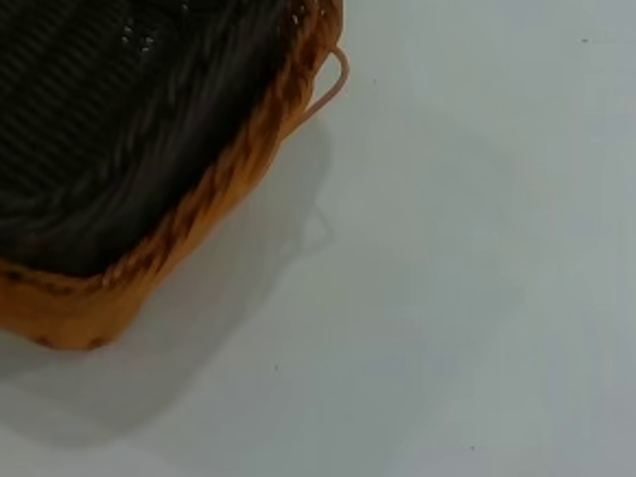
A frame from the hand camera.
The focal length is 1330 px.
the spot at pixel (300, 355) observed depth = 540 millimeters
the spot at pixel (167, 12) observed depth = 587 millimeters
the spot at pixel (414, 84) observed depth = 627 millimeters
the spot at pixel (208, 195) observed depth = 471 millimeters
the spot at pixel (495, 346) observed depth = 551 millimeters
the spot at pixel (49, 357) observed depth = 527 millimeters
